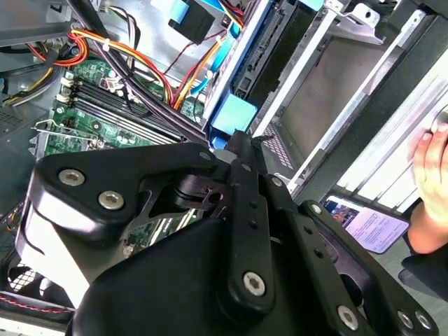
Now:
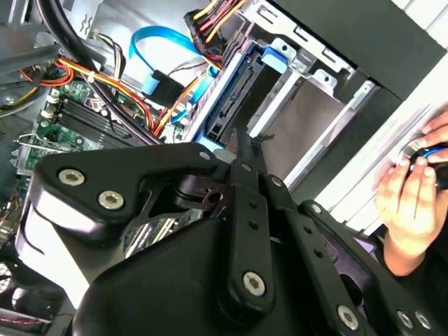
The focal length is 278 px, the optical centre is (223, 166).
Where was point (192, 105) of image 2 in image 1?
[213, 73]
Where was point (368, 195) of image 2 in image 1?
[401, 168]
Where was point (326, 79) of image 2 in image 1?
[367, 15]
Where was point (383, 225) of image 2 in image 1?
[419, 198]
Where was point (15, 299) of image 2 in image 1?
[42, 290]
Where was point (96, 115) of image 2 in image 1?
[111, 97]
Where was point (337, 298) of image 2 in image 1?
on the gripper
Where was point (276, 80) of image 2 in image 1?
[310, 22]
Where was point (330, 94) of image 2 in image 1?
[371, 33]
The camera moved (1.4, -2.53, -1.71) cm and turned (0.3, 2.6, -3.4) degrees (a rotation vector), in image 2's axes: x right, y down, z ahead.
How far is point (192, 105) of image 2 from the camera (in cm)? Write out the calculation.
In image 1: (213, 73)
Lens distortion: small
Corrected for the turn = (213, 73) rotated by (-0.3, -2.6, 3.4) degrees = (206, 74)
Disparity in y = 74 - 105 = -31 px
Pixels from centre = 74 - 166 = -92 px
Depth = (focal length × move down - pixels from centre × move ahead) / disparity = (278 × (-2.53) - (-92) × (-1.71)) / (-31) = (-703.34 - 157.32) / (-31) = -860.66 / (-31) = 27.8 cm
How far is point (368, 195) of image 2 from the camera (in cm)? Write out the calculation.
In image 1: (401, 168)
Lens distortion: small
Corrected for the turn = (401, 168) rotated by (-0.3, -2.6, 3.4) degrees = (383, 179)
Disparity in y = 179 - 195 = -16 px
Pixels from centre = 179 - 166 = 13 px
Depth = (focal length × move down - pixels from centre × move ahead) / disparity = (278 × (-2.53) - 13 × (-1.71)) / (-16) = (-703.34 - (-22.23)) / (-16) = -681.11 / (-16) = 42.6 cm
